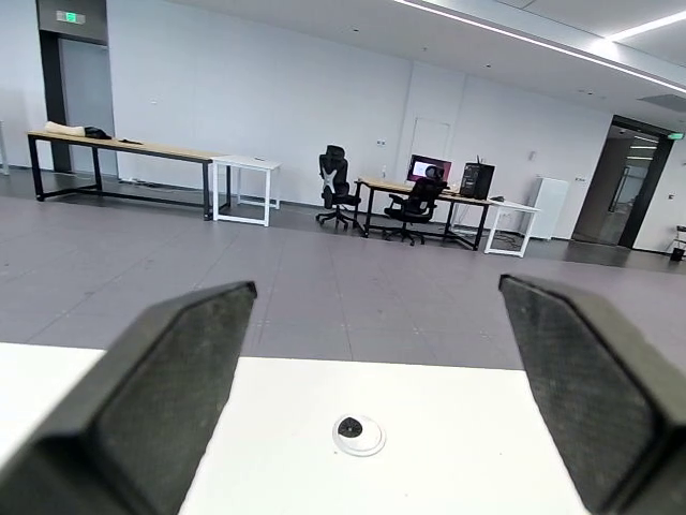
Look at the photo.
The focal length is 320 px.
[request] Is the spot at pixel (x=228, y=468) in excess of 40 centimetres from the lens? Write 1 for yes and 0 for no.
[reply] 0
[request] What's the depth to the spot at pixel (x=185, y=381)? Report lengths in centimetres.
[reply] 6.6 centimetres
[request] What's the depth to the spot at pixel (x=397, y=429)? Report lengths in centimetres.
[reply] 40.5 centimetres
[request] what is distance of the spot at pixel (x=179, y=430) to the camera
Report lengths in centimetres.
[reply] 6.4 centimetres
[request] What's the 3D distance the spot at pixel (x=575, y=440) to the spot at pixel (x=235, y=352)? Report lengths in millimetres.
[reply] 85 millimetres
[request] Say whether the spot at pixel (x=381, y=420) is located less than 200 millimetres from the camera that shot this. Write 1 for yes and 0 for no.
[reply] 0
